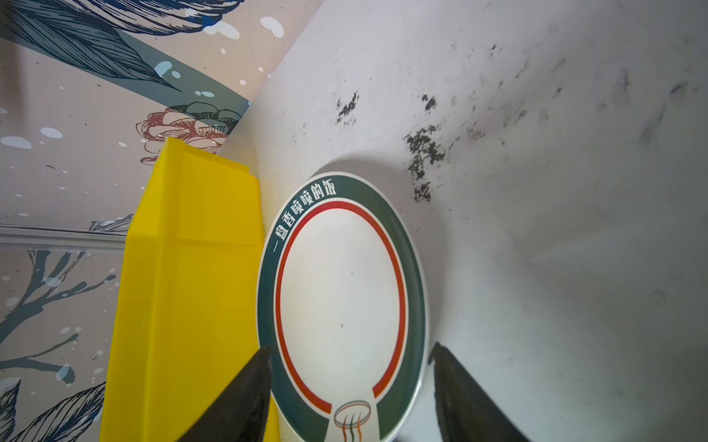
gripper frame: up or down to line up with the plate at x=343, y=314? down
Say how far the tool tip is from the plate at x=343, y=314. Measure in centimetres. 9.6
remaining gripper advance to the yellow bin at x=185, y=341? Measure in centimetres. 7.7
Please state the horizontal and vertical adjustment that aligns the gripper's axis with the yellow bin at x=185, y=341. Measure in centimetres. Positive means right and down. [-13.3, 8.7]
